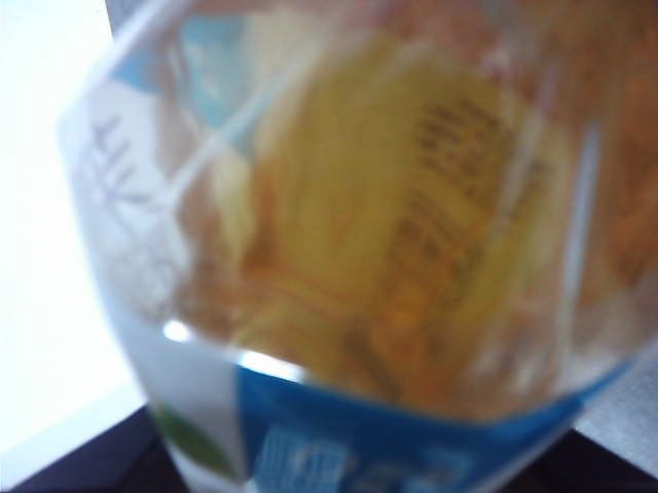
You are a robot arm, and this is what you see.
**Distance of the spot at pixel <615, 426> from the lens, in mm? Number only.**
249

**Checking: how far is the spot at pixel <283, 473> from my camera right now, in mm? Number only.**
96

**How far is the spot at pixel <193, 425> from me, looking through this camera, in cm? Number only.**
9.1

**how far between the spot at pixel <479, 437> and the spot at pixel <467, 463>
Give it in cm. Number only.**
1.2

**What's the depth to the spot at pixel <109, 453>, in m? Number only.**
0.075

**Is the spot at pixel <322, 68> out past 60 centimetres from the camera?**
No.

